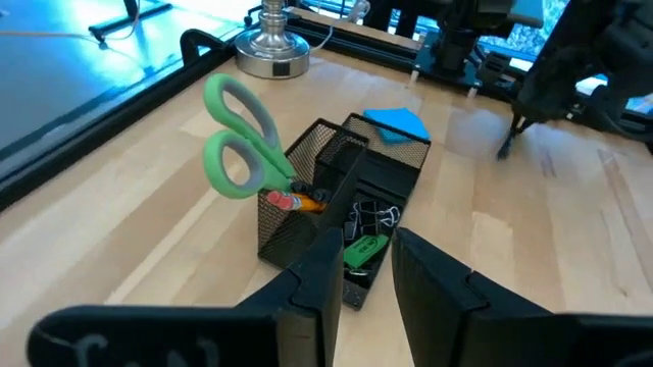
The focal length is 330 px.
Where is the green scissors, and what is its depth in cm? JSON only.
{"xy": [257, 147], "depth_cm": 21.8}
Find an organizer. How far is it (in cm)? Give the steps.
Location: (289, 228)
Edge pixels: (275, 264), (339, 126)
Apparent size = √((339 − 275)² + (264 − 126)²) = 152 px
Actual size ≈ 13.8 cm
Distance = focal length × actual size ÷ apparent size = 330 × 13.8 ÷ 152 = 30.0 cm
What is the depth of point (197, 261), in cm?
29.6
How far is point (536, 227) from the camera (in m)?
0.382
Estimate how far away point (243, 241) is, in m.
0.318
